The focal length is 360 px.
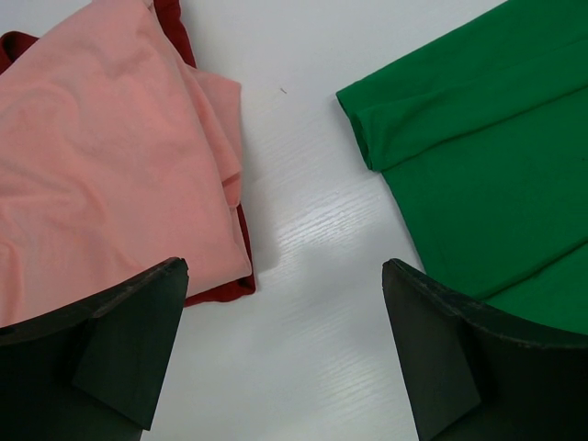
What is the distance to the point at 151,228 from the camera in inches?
9.75

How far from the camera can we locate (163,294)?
0.413ft

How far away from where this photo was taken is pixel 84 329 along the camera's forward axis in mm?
80

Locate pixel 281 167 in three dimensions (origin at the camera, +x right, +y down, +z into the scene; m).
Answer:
(-0.012, -0.046, 0.286)

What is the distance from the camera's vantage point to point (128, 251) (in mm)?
258

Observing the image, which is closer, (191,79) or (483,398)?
(483,398)

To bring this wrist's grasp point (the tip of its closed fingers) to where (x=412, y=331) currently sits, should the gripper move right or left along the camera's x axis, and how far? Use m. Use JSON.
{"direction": "right", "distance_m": 0.042}

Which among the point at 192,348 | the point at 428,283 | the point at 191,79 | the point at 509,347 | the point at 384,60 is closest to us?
the point at 509,347

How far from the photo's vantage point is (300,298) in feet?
0.918

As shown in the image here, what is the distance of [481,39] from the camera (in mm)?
257

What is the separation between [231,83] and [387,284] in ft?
0.729

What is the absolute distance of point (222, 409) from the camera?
11.39 inches

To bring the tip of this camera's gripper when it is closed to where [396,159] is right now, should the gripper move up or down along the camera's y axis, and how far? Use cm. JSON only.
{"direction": "up", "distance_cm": 6.5}

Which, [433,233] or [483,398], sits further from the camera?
[433,233]

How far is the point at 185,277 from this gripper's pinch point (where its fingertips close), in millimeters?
42

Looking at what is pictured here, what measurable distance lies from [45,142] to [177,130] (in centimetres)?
11.5

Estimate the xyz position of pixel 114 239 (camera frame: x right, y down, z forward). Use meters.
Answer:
(-0.135, 0.010, 0.265)

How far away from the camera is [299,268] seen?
28.1 cm

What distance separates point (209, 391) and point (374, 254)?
17.4cm

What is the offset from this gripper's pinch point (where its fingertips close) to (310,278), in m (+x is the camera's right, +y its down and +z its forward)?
(0.017, 0.025, 0.129)

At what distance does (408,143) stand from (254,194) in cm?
12.3

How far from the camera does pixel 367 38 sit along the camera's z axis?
27.7 centimetres

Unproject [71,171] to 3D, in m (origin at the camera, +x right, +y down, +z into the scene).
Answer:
(-0.169, -0.041, 0.267)

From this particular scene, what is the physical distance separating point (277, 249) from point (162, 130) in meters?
0.120

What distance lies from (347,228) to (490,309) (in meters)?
0.185

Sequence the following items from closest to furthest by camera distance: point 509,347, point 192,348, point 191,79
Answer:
1. point 509,347
2. point 191,79
3. point 192,348
